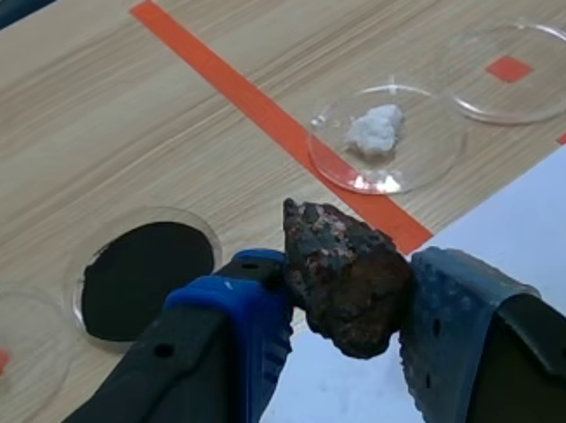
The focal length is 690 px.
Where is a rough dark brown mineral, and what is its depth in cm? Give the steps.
Position in the image: (342, 274)
Opposite edges: (285, 251), (403, 314)
Span in pixels = √((403 − 285)² + (314 − 251)²) = 134 px
Physical span ≈ 2.8 cm
Distance from the camera = focal length × physical span / span in pixels = 690 × 2.8 / 134 = 14.4 cm
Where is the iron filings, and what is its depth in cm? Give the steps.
Position in the image: (144, 274)
Opposite edges: (84, 325), (192, 227)
Span in pixels = √((192 − 84)² + (325 − 227)²) = 146 px
Physical span ≈ 8.0 cm
Distance from the camera = focal length × physical span / span in pixels = 690 × 8.0 / 146 = 37.8 cm
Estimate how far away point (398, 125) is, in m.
0.408
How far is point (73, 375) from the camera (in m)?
0.348
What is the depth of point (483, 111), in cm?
40.8
